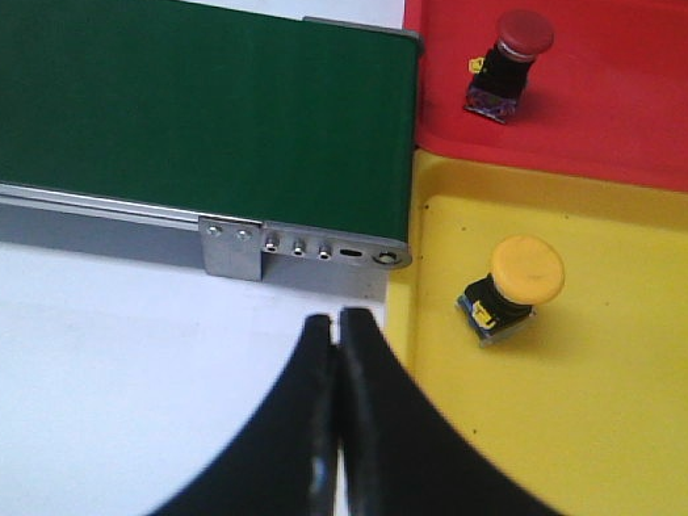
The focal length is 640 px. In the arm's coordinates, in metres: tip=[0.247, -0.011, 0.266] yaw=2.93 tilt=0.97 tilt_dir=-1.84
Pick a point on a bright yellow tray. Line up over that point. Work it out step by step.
Bright yellow tray: at (616, 407)
Spot straight below the gripper: below the image
Gap right in the image ≈ 0.173 m
Gap up in the image ≈ 0.068 m
Image right, in the arm's axes = (cos(yaw), sin(yaw)) = (cos(2.93), sin(2.93)) = (-0.978, 0.210)
Image up, in the arm's axes = (-sin(yaw), cos(yaw)) = (-0.210, -0.978)
Move = gap right * image right + gap up * image up = 0.173 * (-0.978, 0.210) + 0.068 * (-0.210, -0.978) = (-0.183, -0.030) m
New position = tip + move = (0.247, -0.011) + (-0.183, -0.030) = (0.064, -0.041) m
Distance to move = sqrt((-0.183)^2 + (-0.030)^2) = 0.185 m
Already lined up (within 0.02 m)? 0.185 >= 0.02, so no
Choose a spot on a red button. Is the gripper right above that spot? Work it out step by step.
Red button: at (525, 30)
Spot straight below the gripper: below the image
Gap right in the image ≈ 0.132 m
Gap up in the image ≈ 0.278 m
Image right, in the arm's axes = (cos(yaw), sin(yaw)) = (cos(2.93), sin(2.93)) = (-0.978, 0.210)
Image up, in the arm's axes = (-sin(yaw), cos(yaw)) = (-0.210, -0.978)
Move = gap right * image right + gap up * image up = 0.132 * (-0.978, 0.210) + 0.278 * (-0.210, -0.978) = (-0.187, -0.244) m
New position = tip + move = (0.247, -0.011) + (-0.187, -0.244) = (0.060, -0.255) m
Distance to move = sqrt((-0.187)^2 + (-0.244)^2) = 0.307 m
Lined up (within 0.02 m)? 0.307 >= 0.02, so no
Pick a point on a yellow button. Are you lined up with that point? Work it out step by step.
Yellow button: at (525, 267)
Spot straight below the gripper: below the image
Gap right in the image ≈ 0.105 m
Gap up in the image ≈ 0.115 m
Image right, in the arm's axes = (cos(yaw), sin(yaw)) = (cos(2.93), sin(2.93)) = (-0.978, 0.210)
Image up, in the arm's axes = (-sin(yaw), cos(yaw)) = (-0.210, -0.978)
Move = gap right * image right + gap up * image up = 0.105 * (-0.978, 0.210) + 0.115 * (-0.210, -0.978) = (-0.127, -0.090) m
New position = tip + move = (0.247, -0.011) + (-0.127, -0.090) = (0.120, -0.101) m
Distance to move = sqrt((-0.127)^2 + (-0.090)^2) = 0.156 m
Lined up (within 0.02 m)? 0.156 >= 0.02, so no
